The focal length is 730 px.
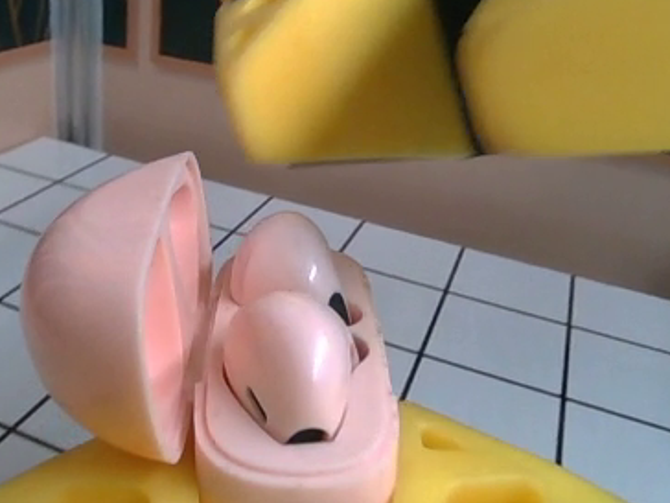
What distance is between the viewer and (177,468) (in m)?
0.07

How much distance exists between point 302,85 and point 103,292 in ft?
0.20

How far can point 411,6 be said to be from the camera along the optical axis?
13.6 cm

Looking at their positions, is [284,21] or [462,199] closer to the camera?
[284,21]

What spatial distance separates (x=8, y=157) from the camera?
2.484 feet

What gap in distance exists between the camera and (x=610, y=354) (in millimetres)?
582

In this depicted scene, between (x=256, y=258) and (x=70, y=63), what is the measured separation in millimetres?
821

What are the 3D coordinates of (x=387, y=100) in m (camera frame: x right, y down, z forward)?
(0.009, -0.027, 0.131)

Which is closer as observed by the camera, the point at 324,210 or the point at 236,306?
the point at 236,306

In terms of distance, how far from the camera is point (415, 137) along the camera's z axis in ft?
0.45

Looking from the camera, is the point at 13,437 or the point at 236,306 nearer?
the point at 236,306

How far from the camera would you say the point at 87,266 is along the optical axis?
0.07 meters

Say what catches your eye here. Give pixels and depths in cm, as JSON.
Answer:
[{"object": "charging case", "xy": [293, 483], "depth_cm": 6.5}]

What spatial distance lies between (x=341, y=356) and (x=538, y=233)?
0.71 metres

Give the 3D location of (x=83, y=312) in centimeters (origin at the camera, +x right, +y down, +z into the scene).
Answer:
(-2.3, 0.5, 6.4)

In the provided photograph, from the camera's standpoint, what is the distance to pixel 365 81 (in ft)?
0.42

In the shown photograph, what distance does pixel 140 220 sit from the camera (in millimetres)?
73
